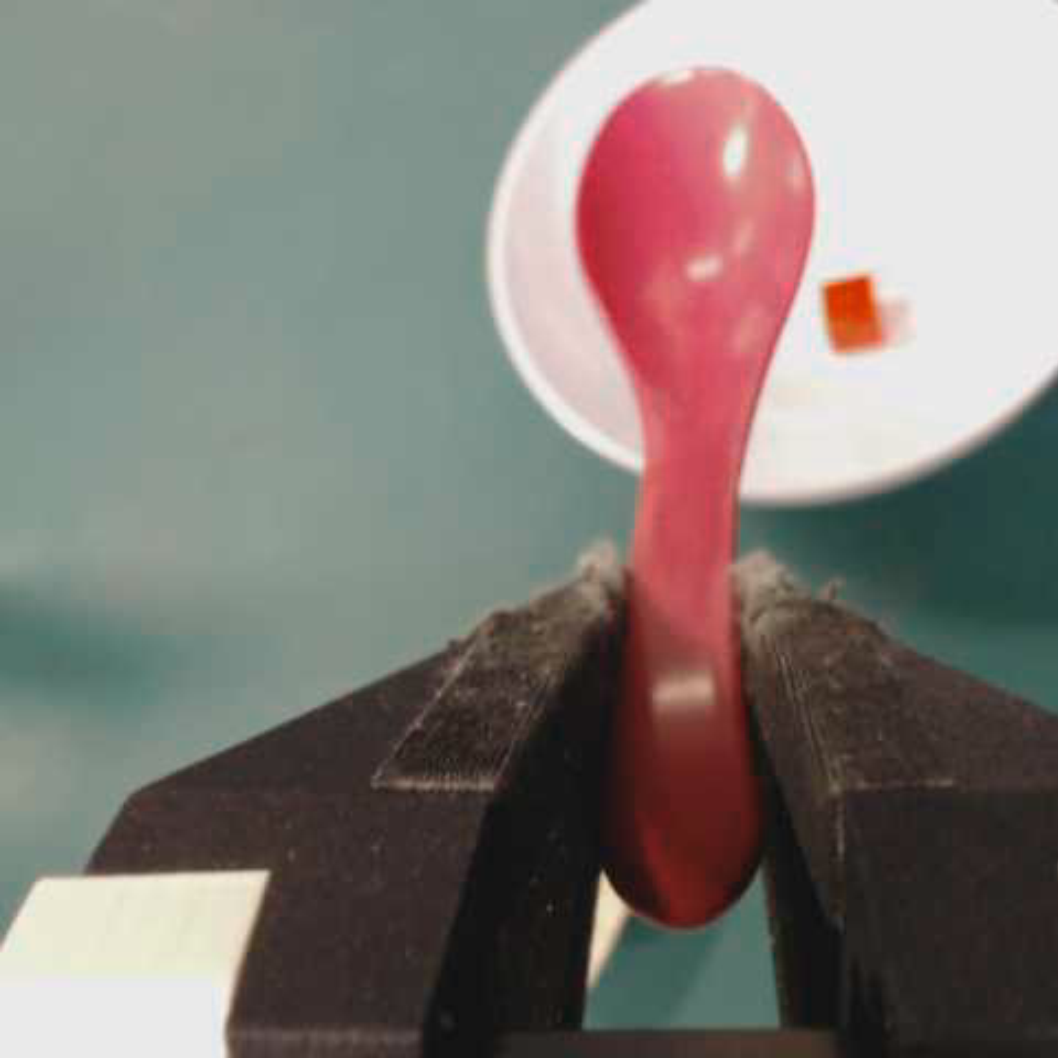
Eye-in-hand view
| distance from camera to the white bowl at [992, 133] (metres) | 0.37 |
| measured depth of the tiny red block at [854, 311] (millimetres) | 375 |
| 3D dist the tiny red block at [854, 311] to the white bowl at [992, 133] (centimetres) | 6 |
